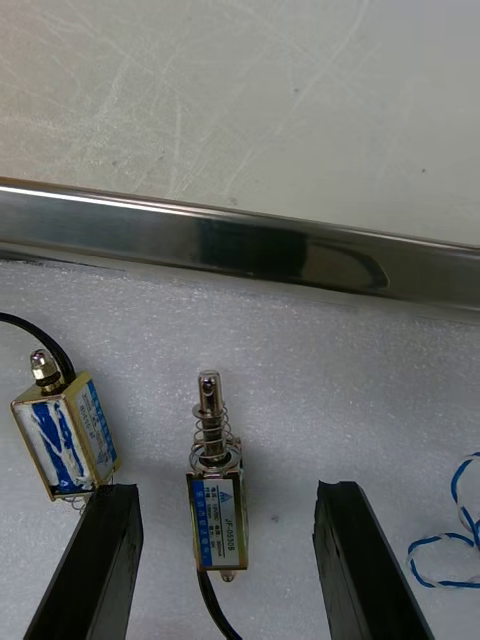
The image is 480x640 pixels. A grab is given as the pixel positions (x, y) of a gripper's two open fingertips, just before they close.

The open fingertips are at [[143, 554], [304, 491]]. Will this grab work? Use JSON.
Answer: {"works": true}

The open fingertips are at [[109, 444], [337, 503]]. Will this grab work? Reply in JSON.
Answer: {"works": false, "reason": "blocked"}

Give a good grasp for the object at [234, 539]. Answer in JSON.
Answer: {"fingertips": [[154, 468], [281, 468]]}

